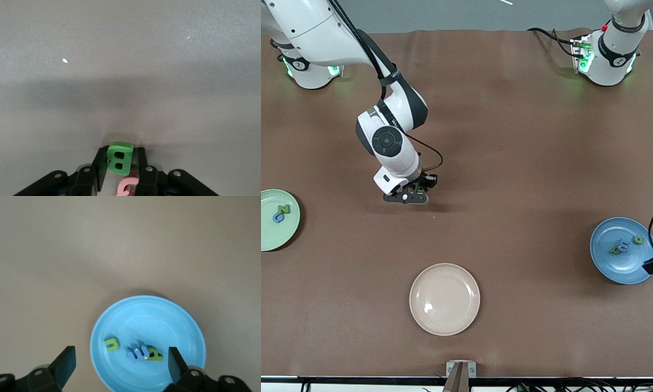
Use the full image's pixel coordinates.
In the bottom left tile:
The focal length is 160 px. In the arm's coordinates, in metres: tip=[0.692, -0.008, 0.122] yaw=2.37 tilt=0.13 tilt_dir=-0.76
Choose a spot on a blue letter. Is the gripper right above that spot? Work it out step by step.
Blue letter: pixel (137, 352)
Spot straight below the gripper: (135, 323)
Error right in the picture ≈ 0.004 m
Error up in the picture ≈ -0.052 m
Picture right, in the arm's axes = (cos(yaw), sin(yaw)) = (cos(2.37), sin(2.37)) = (-0.717, 0.697)
Picture up, in the arm's axes = (-sin(yaw), cos(yaw)) = (-0.697, -0.717)
Move = error right × picture right + error up × picture up = 0.004 × (-0.717, 0.697) + (-0.052) × (-0.697, -0.717) = (0.033, 0.040) m
Target = tip + move = (0.692, -0.008) + (0.033, 0.040) = (0.725, 0.032) m
Length of the move = √(0.033² + 0.040²) = 0.052 m
Lined up (within 0.02 m)? 0.052 ≥ 0.02, so no
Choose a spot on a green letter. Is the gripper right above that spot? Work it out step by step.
Green letter: pixel (112, 343)
Spot straight below the gripper: (135, 323)
Error right in the picture ≈ -0.045 m
Error up in the picture ≈ -0.040 m
Picture right, in the arm's axes = (cos(yaw), sin(yaw)) = (cos(2.37), sin(2.37)) = (-0.717, 0.697)
Picture up, in the arm's axes = (-sin(yaw), cos(yaw)) = (-0.697, -0.717)
Move = error right × picture right + error up × picture up = -0.045 × (-0.717, 0.697) + (-0.040) × (-0.697, -0.717) = (0.060, -0.003) m
Target = tip + move = (0.692, -0.008) + (0.060, -0.003) = (0.752, -0.011) m
Length of the move = √(0.060² + (-0.003)²) = 0.060 m
Lined up (within 0.02 m)? 0.060 ≥ 0.02, so no
